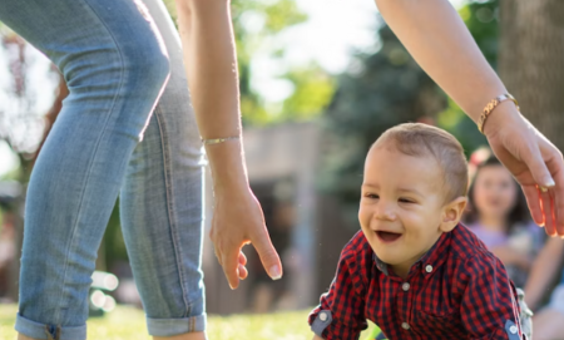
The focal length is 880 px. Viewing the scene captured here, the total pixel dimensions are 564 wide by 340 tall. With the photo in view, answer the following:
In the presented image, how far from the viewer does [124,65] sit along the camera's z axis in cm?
216

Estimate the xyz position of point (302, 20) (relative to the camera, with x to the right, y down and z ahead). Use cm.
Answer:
(57, -405, 2404)

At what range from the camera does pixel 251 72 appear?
30632mm

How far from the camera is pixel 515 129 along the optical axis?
232 cm

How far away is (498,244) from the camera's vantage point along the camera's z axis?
587 cm

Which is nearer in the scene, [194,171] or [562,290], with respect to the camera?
[194,171]

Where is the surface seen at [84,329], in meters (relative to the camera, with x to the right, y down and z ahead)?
(-0.48, 0.39, 2.17)

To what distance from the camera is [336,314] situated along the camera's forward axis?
8.32ft

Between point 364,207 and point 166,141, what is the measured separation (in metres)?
0.62

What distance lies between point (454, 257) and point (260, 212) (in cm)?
62

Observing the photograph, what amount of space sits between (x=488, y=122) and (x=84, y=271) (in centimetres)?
114

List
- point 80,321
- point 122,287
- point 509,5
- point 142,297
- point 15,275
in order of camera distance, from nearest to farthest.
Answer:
point 80,321
point 142,297
point 509,5
point 15,275
point 122,287

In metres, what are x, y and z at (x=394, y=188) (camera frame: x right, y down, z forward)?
(0.31, 0.05, 2.40)

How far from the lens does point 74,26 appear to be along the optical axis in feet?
7.09

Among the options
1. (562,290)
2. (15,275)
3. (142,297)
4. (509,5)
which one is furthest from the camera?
(15,275)

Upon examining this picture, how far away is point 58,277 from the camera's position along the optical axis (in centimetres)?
209

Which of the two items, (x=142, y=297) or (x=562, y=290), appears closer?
(x=142, y=297)

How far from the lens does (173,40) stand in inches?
106

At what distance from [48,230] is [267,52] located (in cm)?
2717

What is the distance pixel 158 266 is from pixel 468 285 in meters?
0.90

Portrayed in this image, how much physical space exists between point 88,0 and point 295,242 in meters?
20.5

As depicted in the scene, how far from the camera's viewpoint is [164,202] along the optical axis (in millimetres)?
2610
